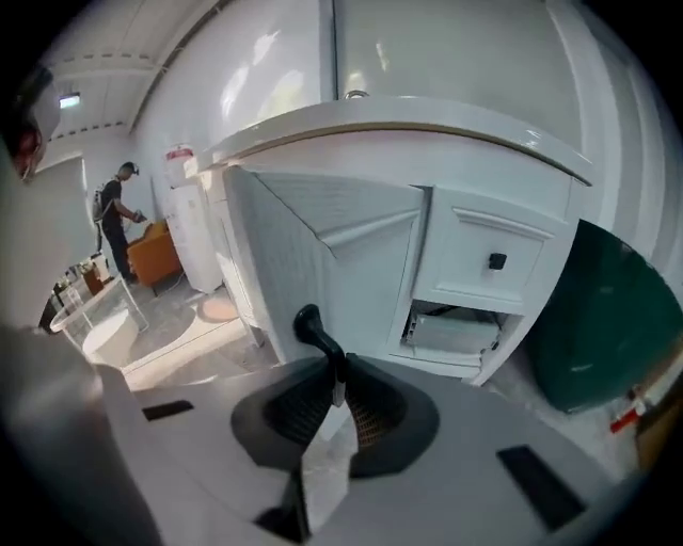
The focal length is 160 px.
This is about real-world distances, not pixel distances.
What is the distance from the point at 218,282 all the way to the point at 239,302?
0.87 metres

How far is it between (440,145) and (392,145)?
75 mm

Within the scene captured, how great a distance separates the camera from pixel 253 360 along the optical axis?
0.66 metres

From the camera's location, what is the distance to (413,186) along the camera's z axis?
0.23 m

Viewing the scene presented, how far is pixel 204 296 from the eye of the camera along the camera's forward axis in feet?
3.49

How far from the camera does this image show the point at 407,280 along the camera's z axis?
0.31 metres

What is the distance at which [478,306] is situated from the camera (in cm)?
27.2

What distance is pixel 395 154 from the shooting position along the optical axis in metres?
0.21

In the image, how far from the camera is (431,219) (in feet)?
0.79

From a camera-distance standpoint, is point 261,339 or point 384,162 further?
point 261,339

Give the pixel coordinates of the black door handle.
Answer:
(315, 334)

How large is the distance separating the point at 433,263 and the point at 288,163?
33.6cm

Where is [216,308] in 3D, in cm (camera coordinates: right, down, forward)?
(-88.5, 24.5, 95.2)

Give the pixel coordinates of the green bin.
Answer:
(603, 321)

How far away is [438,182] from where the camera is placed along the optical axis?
21.3 cm

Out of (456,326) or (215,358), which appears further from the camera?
(215,358)

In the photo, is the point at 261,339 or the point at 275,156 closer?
the point at 275,156

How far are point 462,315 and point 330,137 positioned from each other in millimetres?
491

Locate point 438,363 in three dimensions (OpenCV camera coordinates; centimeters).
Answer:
(28.9, 27.0, 40.9)
